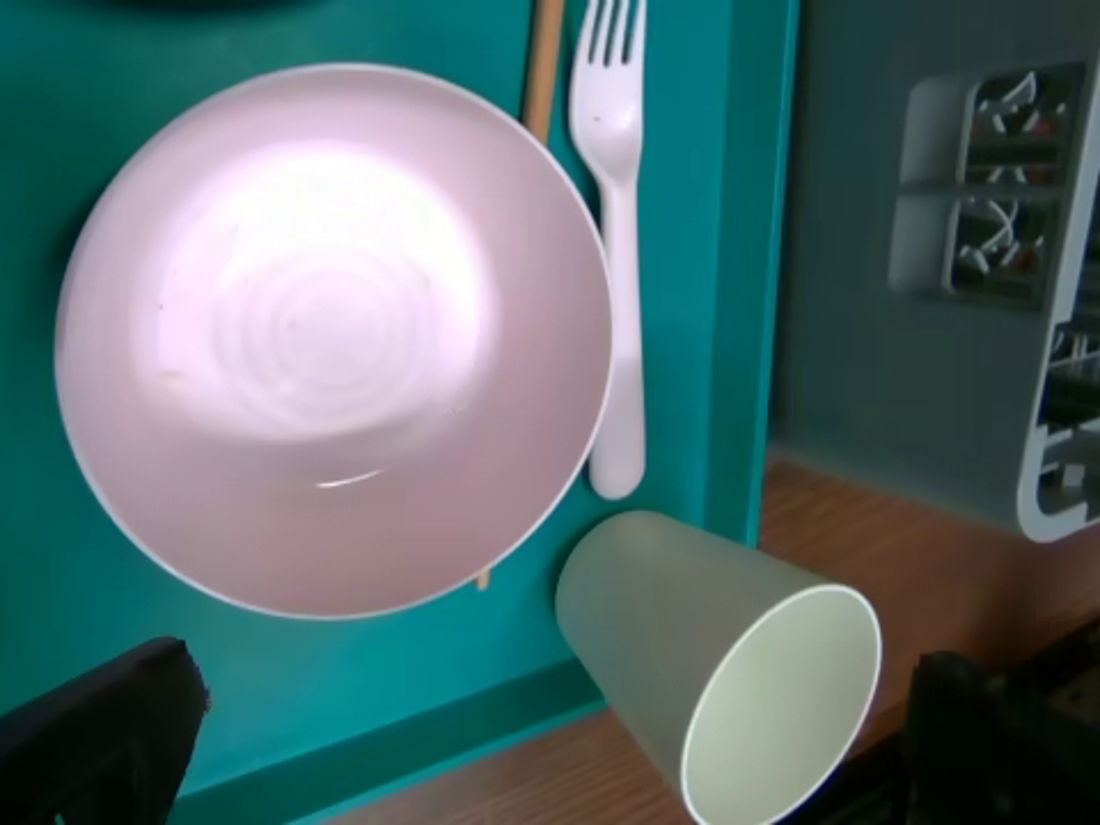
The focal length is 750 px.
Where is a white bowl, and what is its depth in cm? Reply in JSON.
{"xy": [335, 335], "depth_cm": 19.6}
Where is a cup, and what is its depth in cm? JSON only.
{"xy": [727, 645], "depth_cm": 18.7}
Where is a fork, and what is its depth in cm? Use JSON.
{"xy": [606, 118], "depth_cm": 21.5}
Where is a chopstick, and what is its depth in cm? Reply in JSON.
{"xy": [539, 92], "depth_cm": 20.5}
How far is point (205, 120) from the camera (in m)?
0.134
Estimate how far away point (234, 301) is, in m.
0.182
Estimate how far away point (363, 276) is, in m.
0.196
